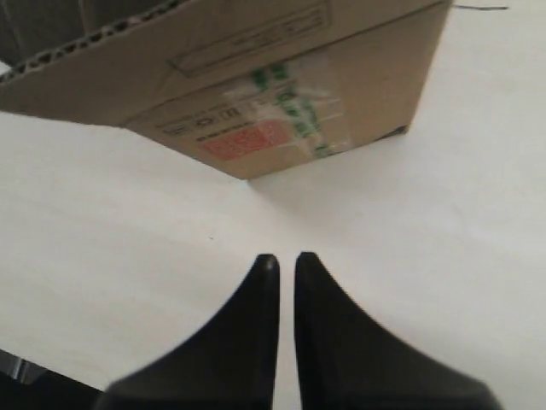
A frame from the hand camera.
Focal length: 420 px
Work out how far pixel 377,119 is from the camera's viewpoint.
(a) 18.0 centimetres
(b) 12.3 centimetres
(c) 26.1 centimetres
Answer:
c
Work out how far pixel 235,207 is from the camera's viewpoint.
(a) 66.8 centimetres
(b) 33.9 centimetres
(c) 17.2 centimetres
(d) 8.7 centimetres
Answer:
b
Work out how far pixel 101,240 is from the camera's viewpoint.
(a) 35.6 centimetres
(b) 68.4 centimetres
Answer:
a
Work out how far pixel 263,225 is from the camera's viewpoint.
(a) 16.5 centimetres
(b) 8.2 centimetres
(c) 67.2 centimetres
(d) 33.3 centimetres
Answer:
d
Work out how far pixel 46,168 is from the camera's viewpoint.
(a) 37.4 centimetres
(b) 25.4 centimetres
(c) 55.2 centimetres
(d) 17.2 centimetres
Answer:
a
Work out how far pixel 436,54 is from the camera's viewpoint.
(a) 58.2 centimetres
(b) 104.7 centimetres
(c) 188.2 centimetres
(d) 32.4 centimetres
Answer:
d
